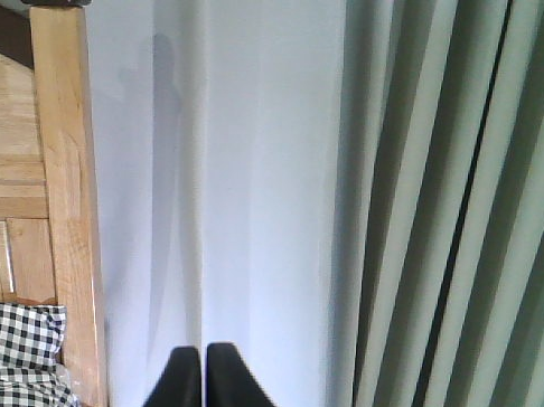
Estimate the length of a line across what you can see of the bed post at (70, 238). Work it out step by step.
Physical span ≈ 6.8 cm
Opposite edges: (52, 240), (98, 236)
Span in the image = √((98 − 52)² + (240 − 236)²) = 46 px
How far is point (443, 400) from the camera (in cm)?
117.3
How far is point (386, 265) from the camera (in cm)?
105.7
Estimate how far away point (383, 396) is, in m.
1.217
